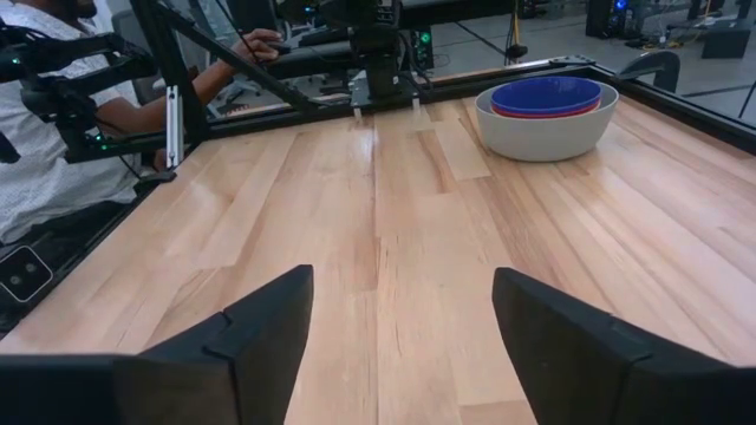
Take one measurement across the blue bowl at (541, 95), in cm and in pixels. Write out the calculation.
Actual span ≈ 12.2 cm
Opposite edges: (493, 95), (600, 95)
Span in the image = 600 - 493 = 107 px
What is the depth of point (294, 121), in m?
0.71
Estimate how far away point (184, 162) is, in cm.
63.9
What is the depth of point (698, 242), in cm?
29.9
